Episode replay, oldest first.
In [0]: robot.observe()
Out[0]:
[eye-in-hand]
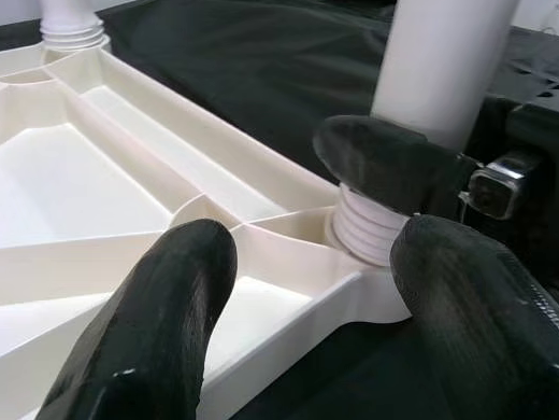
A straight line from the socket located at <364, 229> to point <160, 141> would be 19.0 cm long.
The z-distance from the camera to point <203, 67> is 38.8 cm.
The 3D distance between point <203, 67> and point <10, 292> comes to 26.8 cm.
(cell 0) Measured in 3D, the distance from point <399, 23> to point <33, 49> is 34.5 cm.
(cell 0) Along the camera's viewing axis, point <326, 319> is 16.7 cm out.
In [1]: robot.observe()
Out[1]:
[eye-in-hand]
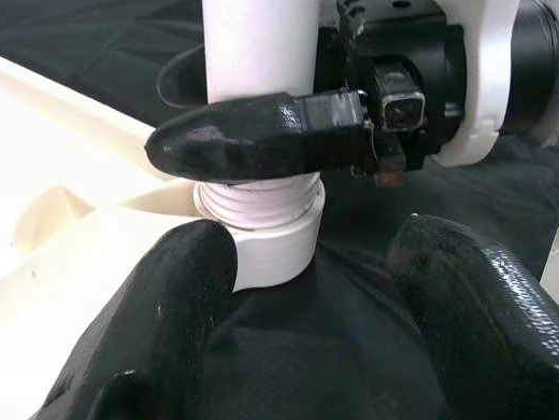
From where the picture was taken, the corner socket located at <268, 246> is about 16.5 cm away.
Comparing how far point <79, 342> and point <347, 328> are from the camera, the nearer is point <79, 342>.
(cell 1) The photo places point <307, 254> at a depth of 17.8 cm.
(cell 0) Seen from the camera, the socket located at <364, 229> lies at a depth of 16.5 cm.
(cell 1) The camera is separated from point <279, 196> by 15.6 cm.
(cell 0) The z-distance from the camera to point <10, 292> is 17.5 cm.
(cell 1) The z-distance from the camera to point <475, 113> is 12.9 cm.
